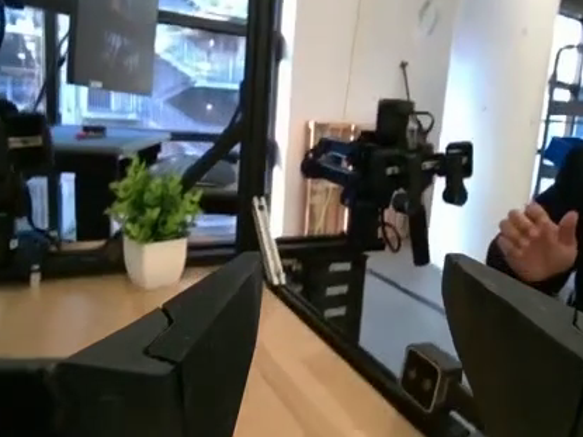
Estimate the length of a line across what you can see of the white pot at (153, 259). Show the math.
True size ≈ 8.0 cm
Edge pixels: (125, 262), (184, 263)
Apparent size = √((184 − 125)² + (263 − 262)²) = 59 px
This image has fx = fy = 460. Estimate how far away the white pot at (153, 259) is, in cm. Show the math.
Depth = focal length × true size / apparent size = 460 × 8.0 / 59 = 62.4 cm
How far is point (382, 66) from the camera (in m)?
3.430
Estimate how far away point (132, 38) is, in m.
1.277
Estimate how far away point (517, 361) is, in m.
0.075
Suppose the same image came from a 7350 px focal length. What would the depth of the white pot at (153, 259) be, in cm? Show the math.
Depth = focal length × true size / apparent size = 7350 × 8.0 / 59 = 996.6 cm
